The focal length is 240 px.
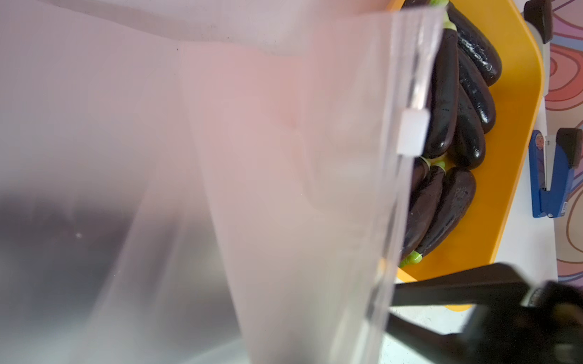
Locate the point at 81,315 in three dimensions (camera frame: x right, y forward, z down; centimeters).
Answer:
(-15.4, 17.3, 9.2)

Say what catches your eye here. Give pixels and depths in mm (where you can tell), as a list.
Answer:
- blue stapler (553,175): 417 mm
- small white block slider (412,132)
- stiffer ridged zipper track (418,58)
- yellow-orange plastic tub (510,161): 301 mm
- zip-top bag (282,196)

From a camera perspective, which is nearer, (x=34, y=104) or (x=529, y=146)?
(x=34, y=104)

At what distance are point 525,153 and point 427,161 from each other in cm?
12.7

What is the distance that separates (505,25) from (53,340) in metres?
0.554

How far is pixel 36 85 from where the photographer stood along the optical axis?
16.5 cm

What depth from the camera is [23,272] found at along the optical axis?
16.0cm

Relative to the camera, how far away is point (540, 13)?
360 mm

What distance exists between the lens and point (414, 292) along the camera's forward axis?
0.414 feet

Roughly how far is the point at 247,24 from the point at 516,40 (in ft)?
1.161

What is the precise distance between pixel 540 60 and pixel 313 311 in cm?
42.5

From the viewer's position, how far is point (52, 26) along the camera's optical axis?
0.558 feet

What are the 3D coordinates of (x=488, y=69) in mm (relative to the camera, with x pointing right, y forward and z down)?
(272, 326, -145)

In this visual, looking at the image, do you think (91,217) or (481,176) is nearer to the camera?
(91,217)

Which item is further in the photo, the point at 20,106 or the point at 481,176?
the point at 481,176

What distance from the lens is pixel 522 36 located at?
0.309 meters

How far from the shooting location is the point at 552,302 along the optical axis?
0.110 m

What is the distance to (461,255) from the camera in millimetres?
282
